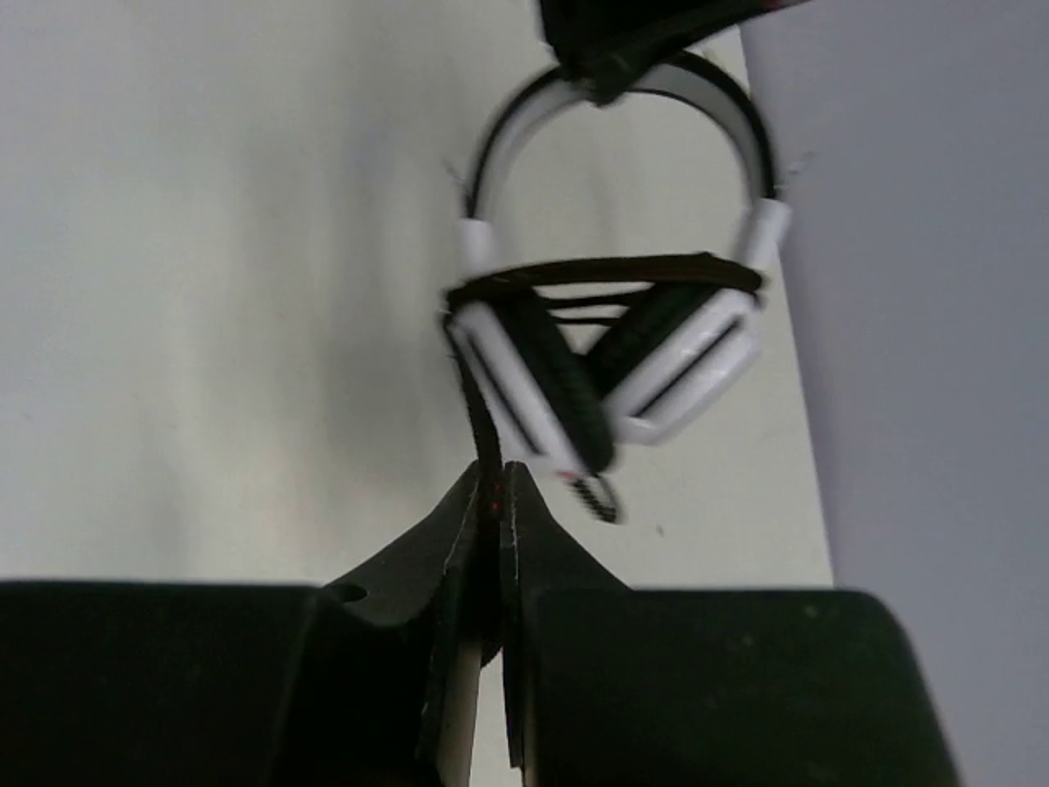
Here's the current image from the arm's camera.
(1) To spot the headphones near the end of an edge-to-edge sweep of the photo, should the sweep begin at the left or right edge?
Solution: left
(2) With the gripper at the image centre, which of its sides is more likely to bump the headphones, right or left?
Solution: right
